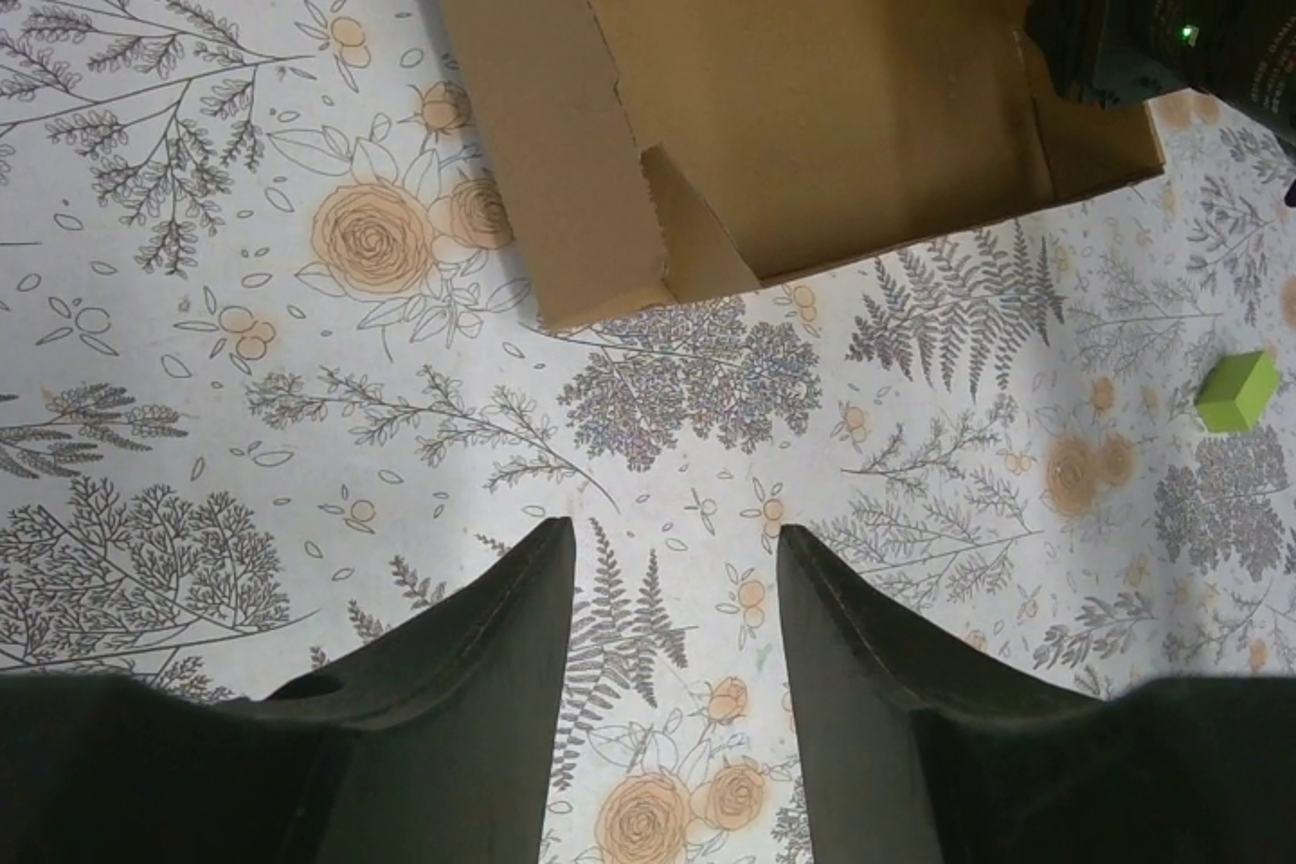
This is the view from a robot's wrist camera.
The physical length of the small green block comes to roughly 2.2 in.
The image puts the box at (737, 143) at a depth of 12.9 in.
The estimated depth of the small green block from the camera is 18.5 in.
